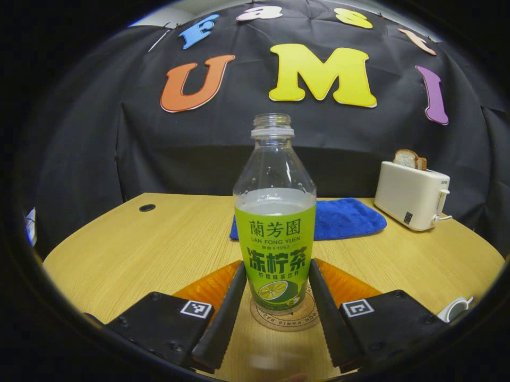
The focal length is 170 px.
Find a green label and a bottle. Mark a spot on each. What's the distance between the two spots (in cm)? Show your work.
Green label: at (274, 236), depth ≈ 9.4 cm
Bottle: at (274, 189), depth ≈ 9.4 cm
Difference in the image plane ≈ 3.1 cm
Depth difference = 9.4 − 9.4 = 0.0 cm
Straight-line distance = √(difference in the image plane² + depth difference²) = √(3.1² + 0.0²) = 3.1 cm
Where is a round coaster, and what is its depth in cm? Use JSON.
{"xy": [296, 321], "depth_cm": 11.7}
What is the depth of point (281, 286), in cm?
10.9
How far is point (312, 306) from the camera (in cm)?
13.6
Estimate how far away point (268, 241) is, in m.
0.10
